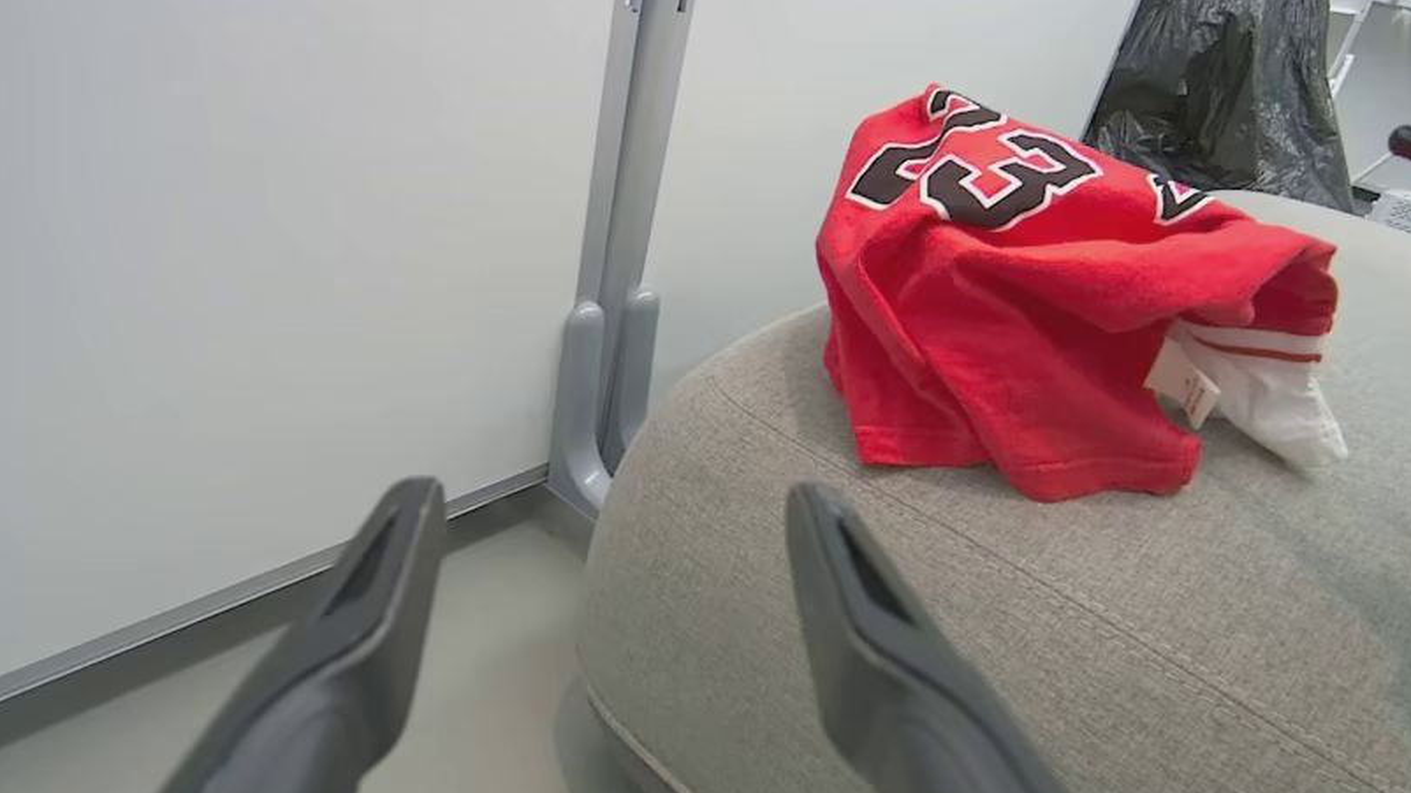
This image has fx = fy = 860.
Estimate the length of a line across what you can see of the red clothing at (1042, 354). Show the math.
Physical span ≈ 13.5 cm
Endpoints: (998, 465), (1120, 162)
Span in the image = √((1120 - 998)² + (465 - 162)²) = 327 px
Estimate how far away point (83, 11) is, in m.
0.394
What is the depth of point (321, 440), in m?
0.616
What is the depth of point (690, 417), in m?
0.454
